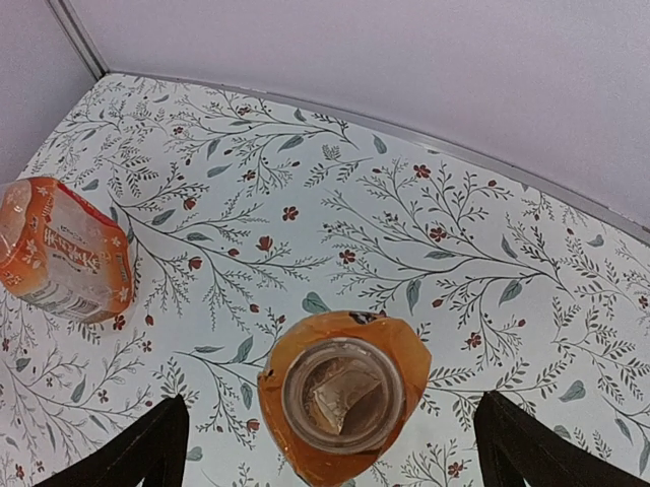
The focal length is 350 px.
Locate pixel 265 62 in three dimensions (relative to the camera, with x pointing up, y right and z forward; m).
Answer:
(0.228, -0.077, 0.395)

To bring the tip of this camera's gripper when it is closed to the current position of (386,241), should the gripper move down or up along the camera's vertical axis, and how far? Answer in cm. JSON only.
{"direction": "up", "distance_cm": 5.2}

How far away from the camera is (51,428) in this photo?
0.255 metres

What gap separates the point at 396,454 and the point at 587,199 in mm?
347

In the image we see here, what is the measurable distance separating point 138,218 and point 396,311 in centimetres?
29.9

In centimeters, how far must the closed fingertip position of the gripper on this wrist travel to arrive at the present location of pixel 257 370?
20.4

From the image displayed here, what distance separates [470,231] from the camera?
321 mm

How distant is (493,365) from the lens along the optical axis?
0.264 m

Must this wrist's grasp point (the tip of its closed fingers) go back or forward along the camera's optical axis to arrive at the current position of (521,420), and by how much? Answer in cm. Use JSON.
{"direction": "back", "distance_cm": 2.3}

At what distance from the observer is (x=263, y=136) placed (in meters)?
0.395

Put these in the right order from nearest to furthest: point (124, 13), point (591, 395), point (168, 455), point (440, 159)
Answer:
1. point (168, 455)
2. point (591, 395)
3. point (440, 159)
4. point (124, 13)

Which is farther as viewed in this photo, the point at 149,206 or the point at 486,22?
the point at 149,206

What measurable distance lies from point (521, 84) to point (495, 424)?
12.28 inches

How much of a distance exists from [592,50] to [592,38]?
0.012 meters

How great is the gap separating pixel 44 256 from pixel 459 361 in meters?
0.347

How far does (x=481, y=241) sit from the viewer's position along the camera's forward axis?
315 mm

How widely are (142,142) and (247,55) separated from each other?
0.183 meters

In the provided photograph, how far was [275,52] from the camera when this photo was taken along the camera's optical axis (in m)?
0.374

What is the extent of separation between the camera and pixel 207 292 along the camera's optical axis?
1.030 ft

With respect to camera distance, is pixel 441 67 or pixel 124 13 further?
pixel 124 13

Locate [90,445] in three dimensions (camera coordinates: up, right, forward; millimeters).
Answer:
(-205, -237, 249)

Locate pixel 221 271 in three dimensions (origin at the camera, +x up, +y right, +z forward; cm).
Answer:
(-2.9, -10.1, 32.3)

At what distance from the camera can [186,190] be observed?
370 mm

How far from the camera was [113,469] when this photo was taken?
5.4cm

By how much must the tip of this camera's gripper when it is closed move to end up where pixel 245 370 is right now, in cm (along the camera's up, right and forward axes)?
(-5.9, -7.2, 18.7)

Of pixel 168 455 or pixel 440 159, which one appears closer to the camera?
pixel 168 455

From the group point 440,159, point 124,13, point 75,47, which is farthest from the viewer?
point 75,47
